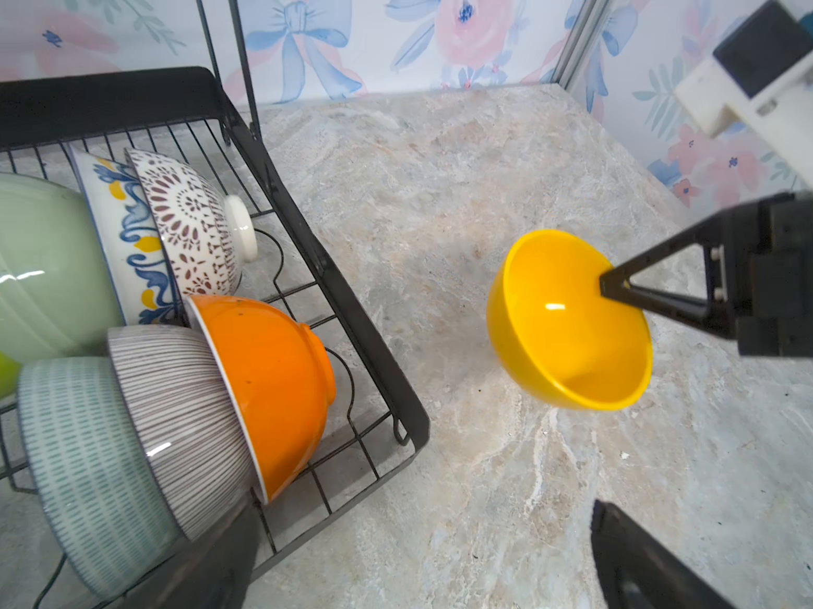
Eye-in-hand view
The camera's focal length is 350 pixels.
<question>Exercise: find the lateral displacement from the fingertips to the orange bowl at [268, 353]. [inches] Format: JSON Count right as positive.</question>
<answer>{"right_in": -3.0}</answer>
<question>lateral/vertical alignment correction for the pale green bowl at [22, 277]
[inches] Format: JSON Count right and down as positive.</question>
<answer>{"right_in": -7.7, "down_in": -1.1}</answer>
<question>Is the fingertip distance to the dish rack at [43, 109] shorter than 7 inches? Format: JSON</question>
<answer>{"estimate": false}</answer>
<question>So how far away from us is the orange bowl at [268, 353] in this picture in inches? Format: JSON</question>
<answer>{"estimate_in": 6.7}</answer>
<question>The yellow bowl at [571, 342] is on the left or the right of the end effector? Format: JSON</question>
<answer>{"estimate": "right"}</answer>
